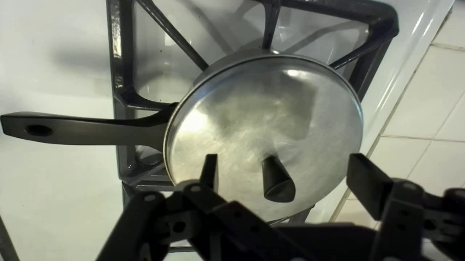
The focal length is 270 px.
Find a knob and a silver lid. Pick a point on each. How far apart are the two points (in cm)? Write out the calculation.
Knob: at (278, 179), depth ≈ 18.3 cm
Silver lid: at (259, 132), depth ≈ 19.3 cm
Gap across the image ≈ 3.5 cm
Depth gap = 19.3 - 18.3 = 1.0 cm
Distance = sqrt(gap across the image^2 + depth gap^2) = sqrt(3.5^2 + 1.0^2) = 3.6 cm
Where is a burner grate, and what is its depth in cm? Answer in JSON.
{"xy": [125, 54], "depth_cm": 24.4}
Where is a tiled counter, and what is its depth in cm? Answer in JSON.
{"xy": [425, 101], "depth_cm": 32.4}
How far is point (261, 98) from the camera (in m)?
0.180
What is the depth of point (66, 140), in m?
0.194
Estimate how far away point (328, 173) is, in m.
0.228
